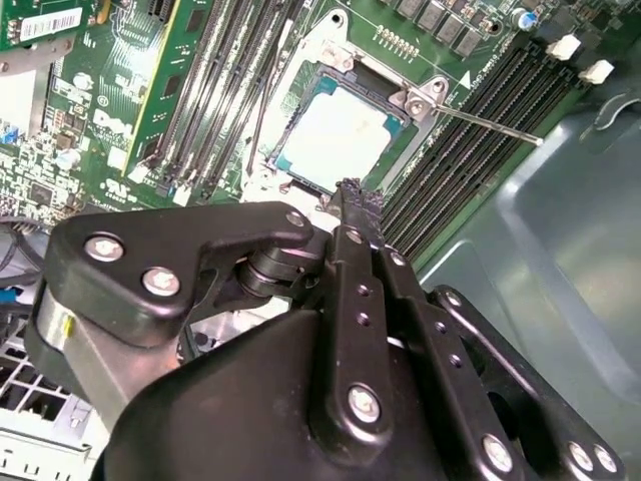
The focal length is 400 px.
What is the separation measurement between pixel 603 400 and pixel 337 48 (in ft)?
0.546

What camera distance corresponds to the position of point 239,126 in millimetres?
199

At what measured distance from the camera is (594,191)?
166mm

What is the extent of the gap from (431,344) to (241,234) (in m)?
0.050

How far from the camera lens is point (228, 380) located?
6.3cm

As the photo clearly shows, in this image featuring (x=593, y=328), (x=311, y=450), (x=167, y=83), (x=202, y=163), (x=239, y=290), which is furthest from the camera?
(x=202, y=163)

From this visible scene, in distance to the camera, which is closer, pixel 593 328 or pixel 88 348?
pixel 88 348

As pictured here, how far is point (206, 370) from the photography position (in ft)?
0.206

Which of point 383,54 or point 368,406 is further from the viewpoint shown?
point 383,54

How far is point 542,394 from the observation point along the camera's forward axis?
9.2 centimetres

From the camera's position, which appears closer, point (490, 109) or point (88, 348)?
point (88, 348)

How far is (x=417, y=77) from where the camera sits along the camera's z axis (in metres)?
0.185

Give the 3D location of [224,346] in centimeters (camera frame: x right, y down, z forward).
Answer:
(-1.7, 1.9, 7.1)

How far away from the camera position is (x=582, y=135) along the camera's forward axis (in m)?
0.186

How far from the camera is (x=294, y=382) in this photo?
69mm

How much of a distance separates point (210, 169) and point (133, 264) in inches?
5.92

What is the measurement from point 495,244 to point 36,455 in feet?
0.970

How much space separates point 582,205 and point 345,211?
10.7 cm

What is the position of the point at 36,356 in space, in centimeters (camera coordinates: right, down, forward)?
(-5.6, 2.3, 7.8)

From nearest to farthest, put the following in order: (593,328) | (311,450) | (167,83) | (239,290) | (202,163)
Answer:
(311,450) → (239,290) → (593,328) → (167,83) → (202,163)

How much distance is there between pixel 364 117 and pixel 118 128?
125 mm

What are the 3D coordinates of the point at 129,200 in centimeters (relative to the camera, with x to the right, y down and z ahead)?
(-10.9, -2.2, 22.9)

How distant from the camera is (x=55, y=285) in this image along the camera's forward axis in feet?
0.222
